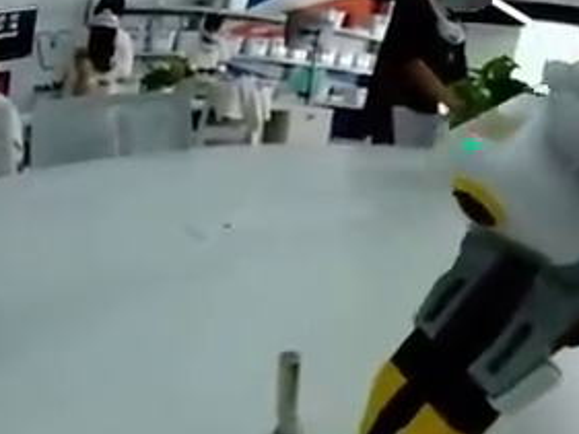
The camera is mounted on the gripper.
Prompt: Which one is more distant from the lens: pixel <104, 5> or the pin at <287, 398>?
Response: That's pixel <104, 5>.

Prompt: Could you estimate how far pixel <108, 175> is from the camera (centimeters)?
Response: It's roughly 84.8 centimeters from the lens.

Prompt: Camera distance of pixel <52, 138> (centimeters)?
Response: Close to 98.1 centimeters.

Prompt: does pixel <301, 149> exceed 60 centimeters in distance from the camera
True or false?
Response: true

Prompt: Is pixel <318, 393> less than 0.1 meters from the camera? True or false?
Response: false

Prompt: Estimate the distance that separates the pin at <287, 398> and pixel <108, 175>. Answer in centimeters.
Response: About 75.9 centimeters.

